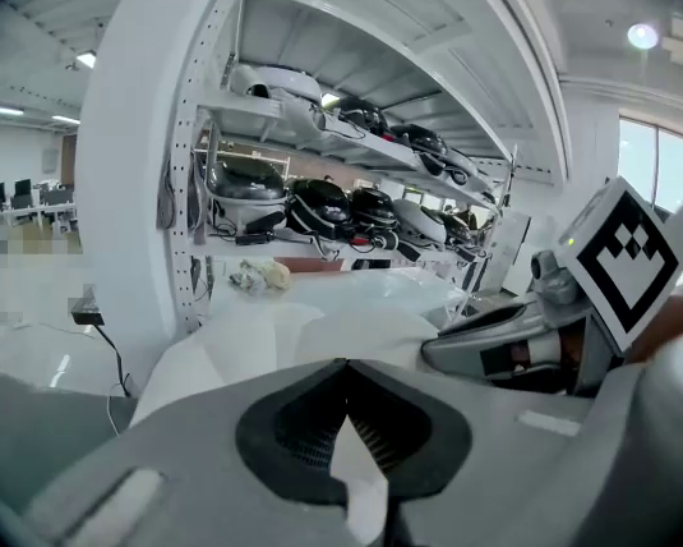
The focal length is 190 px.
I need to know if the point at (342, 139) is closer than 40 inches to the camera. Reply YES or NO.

YES

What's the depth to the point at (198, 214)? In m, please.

Maybe 0.476 meters.

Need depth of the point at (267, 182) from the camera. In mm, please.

Looks like 577 millimeters.

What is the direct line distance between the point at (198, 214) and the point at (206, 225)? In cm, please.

4.2 centimeters or so.

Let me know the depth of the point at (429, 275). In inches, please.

Close to 71.4 inches.

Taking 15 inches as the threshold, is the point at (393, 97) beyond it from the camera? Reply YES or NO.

YES

